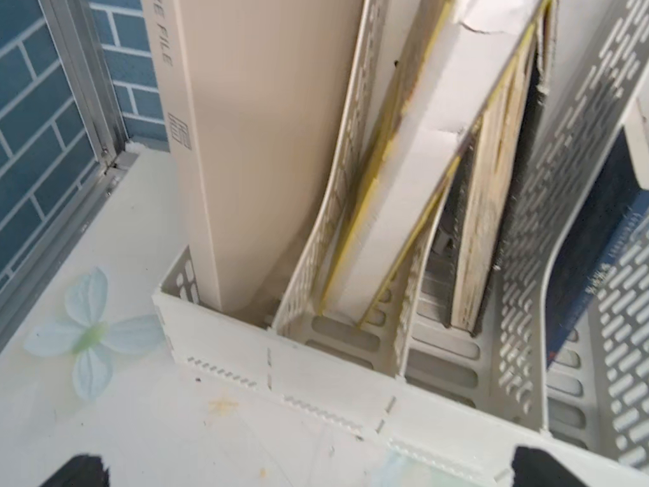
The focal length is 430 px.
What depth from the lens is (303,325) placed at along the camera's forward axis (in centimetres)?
36.5

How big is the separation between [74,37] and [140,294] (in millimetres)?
262

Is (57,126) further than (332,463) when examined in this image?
Yes

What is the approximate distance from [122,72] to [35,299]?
0.254 m

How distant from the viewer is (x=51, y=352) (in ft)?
1.127

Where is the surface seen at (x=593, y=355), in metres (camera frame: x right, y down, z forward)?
(0.223, 0.086, 0.374)

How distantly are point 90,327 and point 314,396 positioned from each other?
20.1 cm

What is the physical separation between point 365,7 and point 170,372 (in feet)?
0.943

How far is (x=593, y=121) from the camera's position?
298 millimetres

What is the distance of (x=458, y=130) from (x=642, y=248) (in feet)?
0.747

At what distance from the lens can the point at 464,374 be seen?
357 millimetres

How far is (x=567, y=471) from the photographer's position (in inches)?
3.52

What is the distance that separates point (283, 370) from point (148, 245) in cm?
20.6

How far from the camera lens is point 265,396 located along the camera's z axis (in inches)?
12.97

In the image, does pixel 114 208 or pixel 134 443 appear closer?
pixel 134 443

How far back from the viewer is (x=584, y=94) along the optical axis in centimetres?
32.3

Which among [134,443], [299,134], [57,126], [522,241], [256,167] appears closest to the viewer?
[256,167]

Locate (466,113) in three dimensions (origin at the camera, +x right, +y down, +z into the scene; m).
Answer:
(0.068, -0.059, 0.207)

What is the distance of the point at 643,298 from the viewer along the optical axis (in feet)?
1.076

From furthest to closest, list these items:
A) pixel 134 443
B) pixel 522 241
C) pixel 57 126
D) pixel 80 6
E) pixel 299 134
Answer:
1. pixel 57 126
2. pixel 80 6
3. pixel 522 241
4. pixel 134 443
5. pixel 299 134

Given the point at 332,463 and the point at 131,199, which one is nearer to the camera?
the point at 332,463

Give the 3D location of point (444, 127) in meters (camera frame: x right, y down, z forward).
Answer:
(0.060, -0.055, 0.215)

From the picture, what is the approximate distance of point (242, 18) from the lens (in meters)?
0.172
